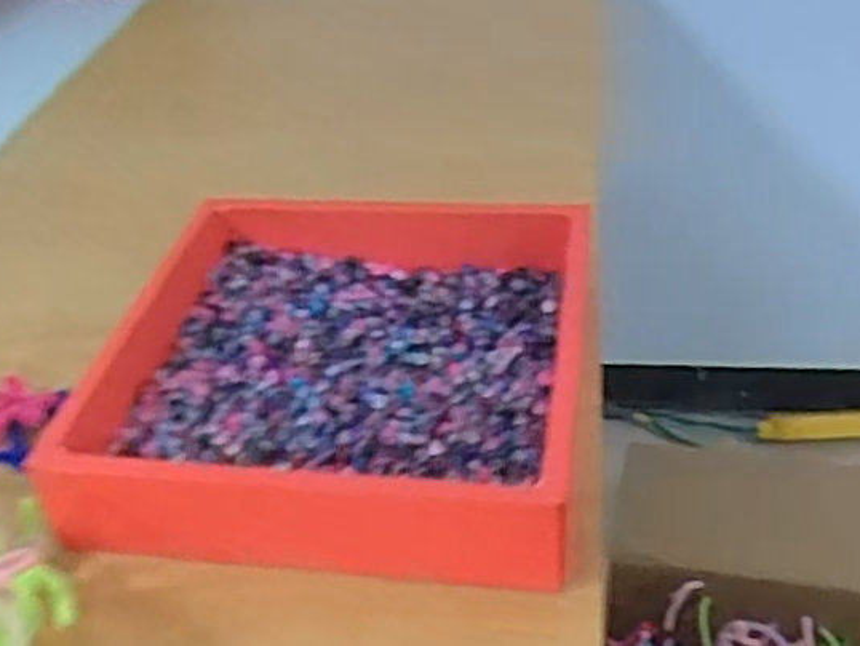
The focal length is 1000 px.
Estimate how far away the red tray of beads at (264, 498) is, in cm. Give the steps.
Edge pixels: (29, 453), (574, 453)
True span ≈ 28.1 cm
Span in pixels = 574 − 29 = 545 px
Distance from the camera = focal length × true span / span in pixels = 1000 × 28.1 / 545 = 51.6 cm
